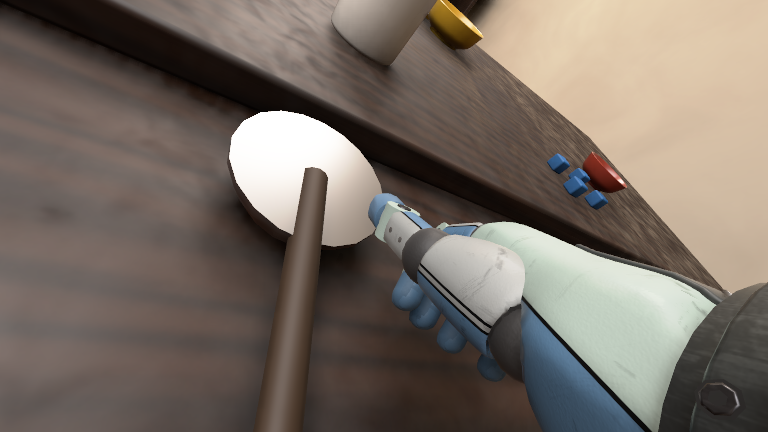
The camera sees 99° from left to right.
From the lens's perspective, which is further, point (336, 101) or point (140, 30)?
point (336, 101)

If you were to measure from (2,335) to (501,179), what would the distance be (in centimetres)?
35.0

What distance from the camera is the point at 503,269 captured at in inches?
3.07

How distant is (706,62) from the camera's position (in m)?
1.146

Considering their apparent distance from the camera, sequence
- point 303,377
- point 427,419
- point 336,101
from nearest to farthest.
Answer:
point 303,377 → point 427,419 → point 336,101

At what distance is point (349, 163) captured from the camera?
7.95 inches

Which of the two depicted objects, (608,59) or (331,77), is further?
(608,59)

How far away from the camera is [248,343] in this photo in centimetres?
13.1

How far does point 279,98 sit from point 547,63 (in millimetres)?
1874

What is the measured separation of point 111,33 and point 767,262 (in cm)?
143.5

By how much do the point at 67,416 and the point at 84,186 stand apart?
84 mm

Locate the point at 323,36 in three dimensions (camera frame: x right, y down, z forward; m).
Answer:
(-0.054, -0.160, 0.294)

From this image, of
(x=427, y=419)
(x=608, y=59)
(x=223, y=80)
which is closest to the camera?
(x=427, y=419)

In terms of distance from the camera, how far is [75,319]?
0.345 feet

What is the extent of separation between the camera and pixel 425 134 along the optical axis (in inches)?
11.65

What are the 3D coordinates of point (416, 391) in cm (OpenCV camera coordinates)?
(1.6, 8.7, 16.4)

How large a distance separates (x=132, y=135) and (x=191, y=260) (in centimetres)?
7.2

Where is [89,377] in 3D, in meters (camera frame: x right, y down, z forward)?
(-0.089, 0.049, 0.099)

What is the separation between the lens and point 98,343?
10.5cm

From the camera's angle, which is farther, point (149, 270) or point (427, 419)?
point (427, 419)

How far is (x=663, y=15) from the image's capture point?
4.264 ft

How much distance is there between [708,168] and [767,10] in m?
0.532

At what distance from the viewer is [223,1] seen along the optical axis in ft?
0.737
